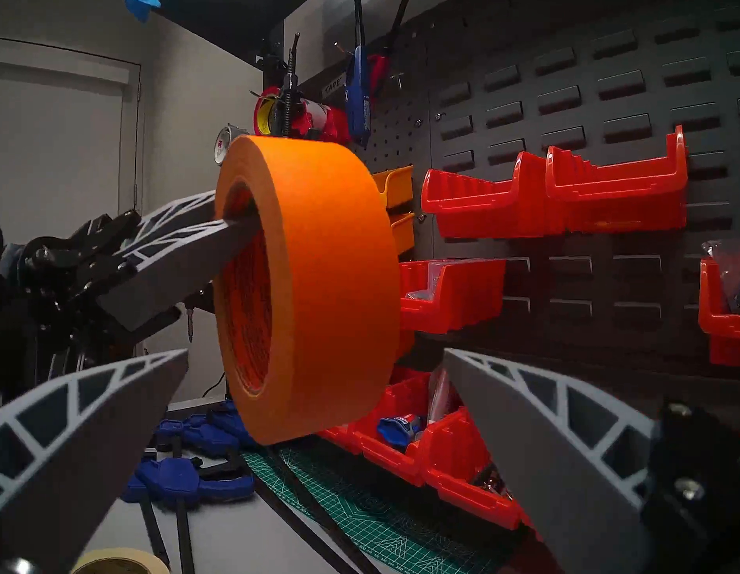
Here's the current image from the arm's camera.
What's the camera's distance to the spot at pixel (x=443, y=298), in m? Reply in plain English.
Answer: It's 0.400 metres away.
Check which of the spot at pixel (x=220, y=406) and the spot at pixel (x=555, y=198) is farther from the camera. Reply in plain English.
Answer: The farther one is the spot at pixel (x=220, y=406).
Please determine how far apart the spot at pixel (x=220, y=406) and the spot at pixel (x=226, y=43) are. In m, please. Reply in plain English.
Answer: My estimate is 0.827 metres.
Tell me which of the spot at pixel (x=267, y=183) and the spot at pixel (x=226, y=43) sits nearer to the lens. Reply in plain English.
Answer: The spot at pixel (x=267, y=183).
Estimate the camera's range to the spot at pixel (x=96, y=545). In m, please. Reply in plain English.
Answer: 0.358 metres or so.
